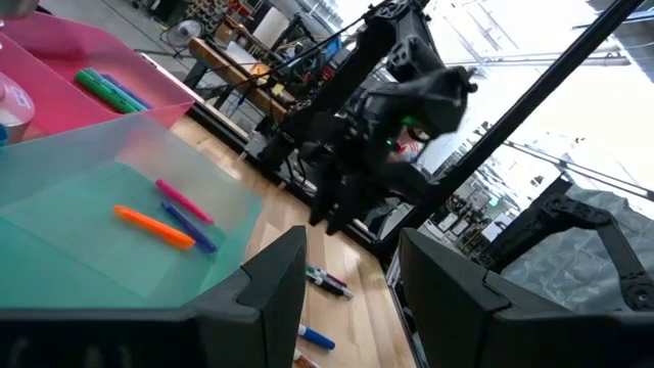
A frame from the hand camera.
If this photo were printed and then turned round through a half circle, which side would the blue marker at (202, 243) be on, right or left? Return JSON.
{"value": "right"}
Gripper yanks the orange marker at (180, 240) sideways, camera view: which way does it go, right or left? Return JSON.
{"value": "right"}
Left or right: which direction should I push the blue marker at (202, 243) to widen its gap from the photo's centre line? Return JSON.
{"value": "left"}
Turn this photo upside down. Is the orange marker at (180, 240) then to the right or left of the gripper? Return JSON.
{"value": "right"}
